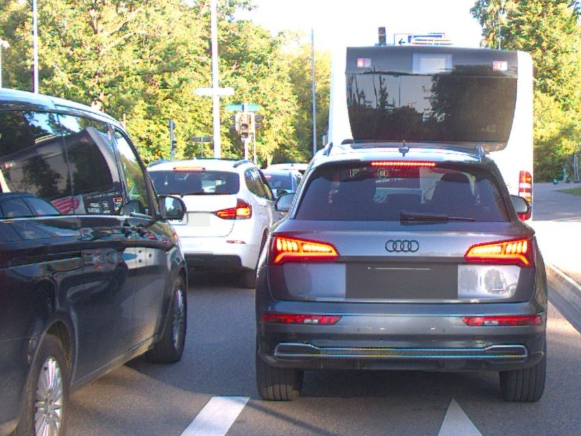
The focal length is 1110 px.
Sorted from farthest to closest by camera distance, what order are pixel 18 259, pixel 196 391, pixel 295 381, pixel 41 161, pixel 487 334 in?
1. pixel 196 391
2. pixel 295 381
3. pixel 487 334
4. pixel 41 161
5. pixel 18 259

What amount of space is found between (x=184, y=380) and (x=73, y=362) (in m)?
2.14

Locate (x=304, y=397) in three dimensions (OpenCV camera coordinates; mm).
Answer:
(95, 1086, 7143)

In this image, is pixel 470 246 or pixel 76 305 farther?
pixel 470 246

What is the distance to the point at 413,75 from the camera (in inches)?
517

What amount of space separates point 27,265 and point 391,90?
27.5 ft

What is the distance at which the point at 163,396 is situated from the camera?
7.56m

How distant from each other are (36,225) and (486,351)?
267 centimetres

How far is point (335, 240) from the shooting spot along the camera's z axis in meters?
6.62

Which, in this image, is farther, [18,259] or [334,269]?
[334,269]

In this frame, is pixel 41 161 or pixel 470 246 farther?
pixel 470 246

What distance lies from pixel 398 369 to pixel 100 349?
1.71 metres

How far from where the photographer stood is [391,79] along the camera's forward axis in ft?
43.3

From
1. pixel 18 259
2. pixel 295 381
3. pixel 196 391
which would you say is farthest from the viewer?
pixel 196 391

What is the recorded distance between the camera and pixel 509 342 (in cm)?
643

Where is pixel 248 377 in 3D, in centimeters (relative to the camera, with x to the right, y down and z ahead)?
(-29, 110, 819)

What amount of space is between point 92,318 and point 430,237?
194cm

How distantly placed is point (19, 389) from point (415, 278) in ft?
8.00

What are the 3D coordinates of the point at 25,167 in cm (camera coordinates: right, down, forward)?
(-123, -23, 541)

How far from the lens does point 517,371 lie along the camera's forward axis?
6879 mm

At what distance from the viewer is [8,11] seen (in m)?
78.3

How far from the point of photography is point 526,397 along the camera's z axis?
7117 millimetres

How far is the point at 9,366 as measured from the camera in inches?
199
